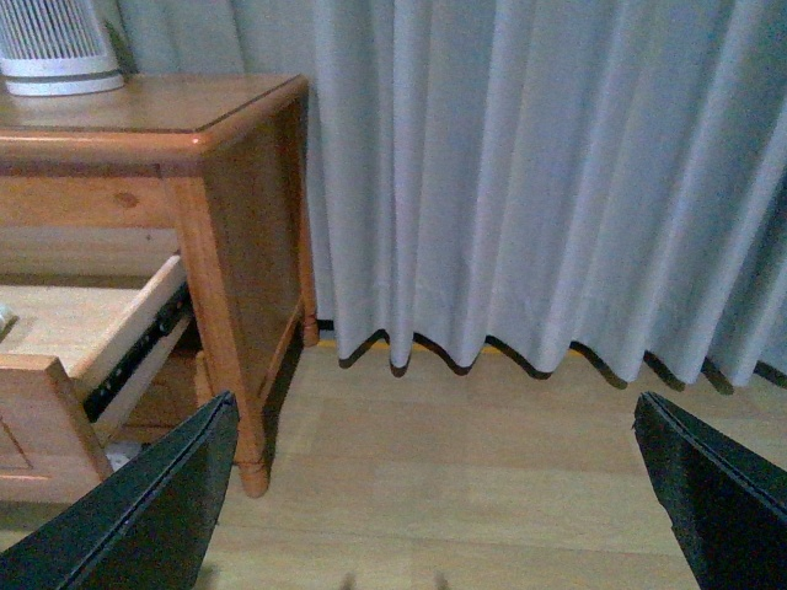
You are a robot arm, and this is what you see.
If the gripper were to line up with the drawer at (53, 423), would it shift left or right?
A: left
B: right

A

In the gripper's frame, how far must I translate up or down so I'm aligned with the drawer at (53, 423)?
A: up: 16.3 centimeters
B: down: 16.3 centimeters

B

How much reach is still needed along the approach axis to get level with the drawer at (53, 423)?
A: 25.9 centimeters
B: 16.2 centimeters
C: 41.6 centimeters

B

